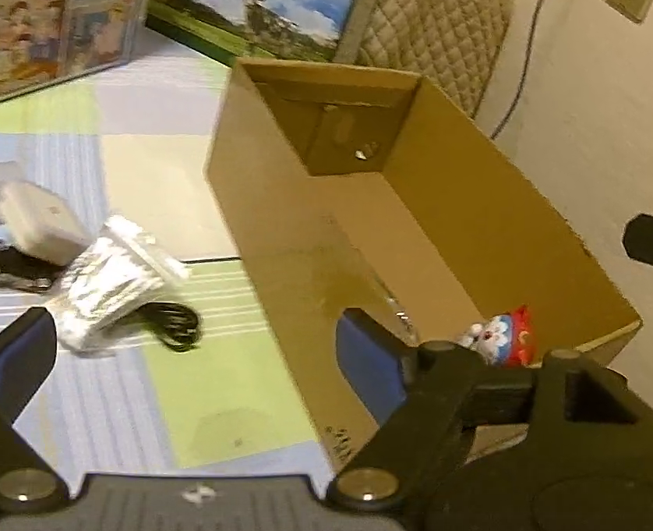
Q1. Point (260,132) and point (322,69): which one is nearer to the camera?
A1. point (260,132)

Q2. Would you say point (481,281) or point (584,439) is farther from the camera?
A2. point (481,281)

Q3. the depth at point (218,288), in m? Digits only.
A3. 0.450

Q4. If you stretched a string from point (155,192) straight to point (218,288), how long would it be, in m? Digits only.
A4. 0.118

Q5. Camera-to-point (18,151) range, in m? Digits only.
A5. 0.466

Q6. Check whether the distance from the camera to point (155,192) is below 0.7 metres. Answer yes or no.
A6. Yes

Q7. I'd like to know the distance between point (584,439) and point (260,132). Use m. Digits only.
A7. 0.377

